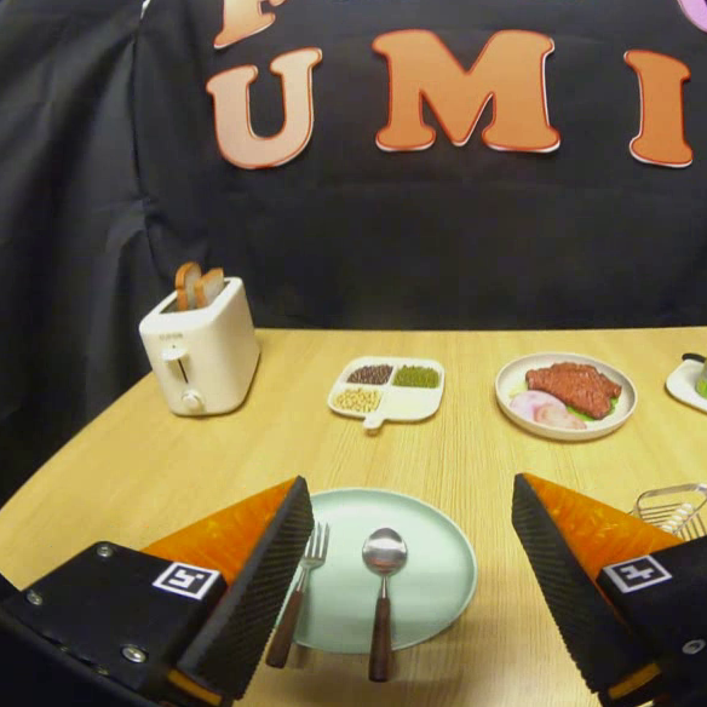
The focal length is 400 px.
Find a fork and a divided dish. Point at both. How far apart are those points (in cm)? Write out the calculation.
Fork: pixel (293, 605), depth: about 22.8 cm
Divided dish: pixel (386, 392), depth: about 54.1 cm
Gap across the image: about 16.1 cm
Depth gap = 54.1 - 22.8 = 31.3 cm
Total distance = sqrt(gap across the image^2 + depth gap^2) = sqrt(16.1^2 + 31.3^2) = 35.2 cm
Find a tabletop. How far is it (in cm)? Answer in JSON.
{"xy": [473, 438], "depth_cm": 46.0}
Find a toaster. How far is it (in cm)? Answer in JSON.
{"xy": [201, 354], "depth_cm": 46.4}
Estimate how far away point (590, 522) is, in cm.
9.6
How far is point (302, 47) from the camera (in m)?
0.620
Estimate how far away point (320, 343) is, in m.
0.753
